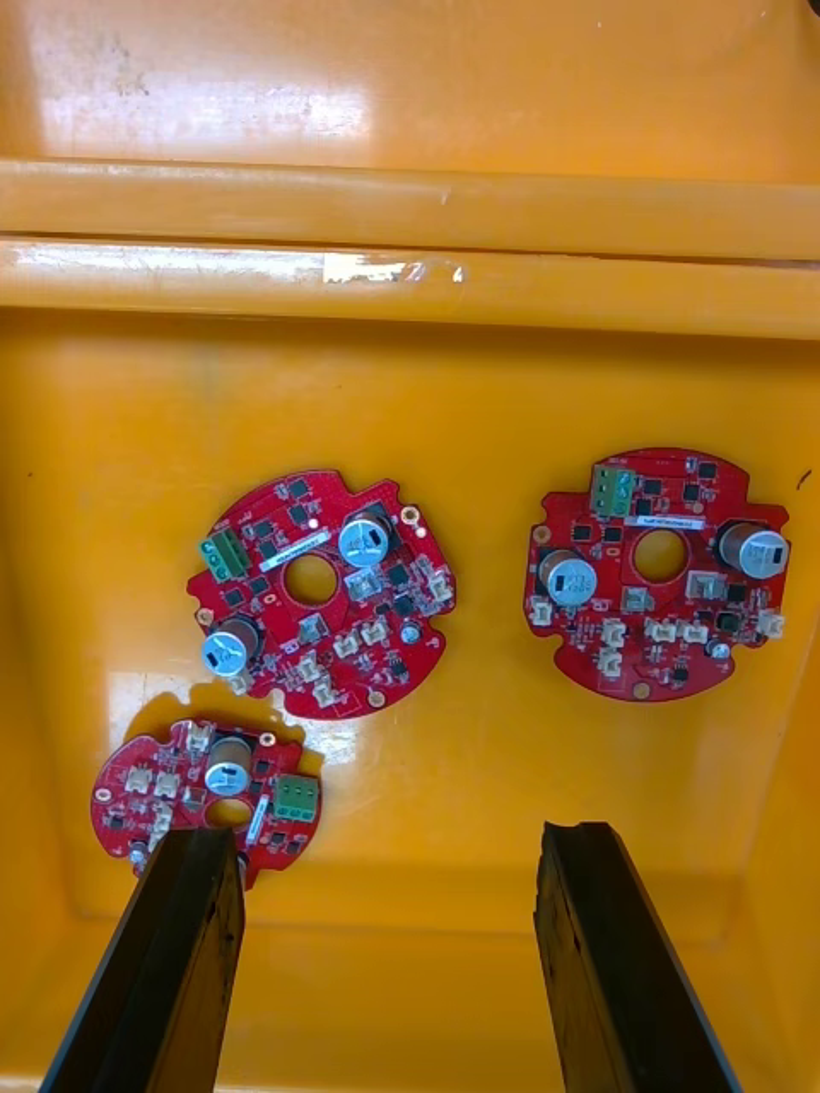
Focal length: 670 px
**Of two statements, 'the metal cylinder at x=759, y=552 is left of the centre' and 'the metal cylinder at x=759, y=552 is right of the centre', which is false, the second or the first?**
the first

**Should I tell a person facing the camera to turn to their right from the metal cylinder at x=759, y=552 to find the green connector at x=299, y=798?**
yes

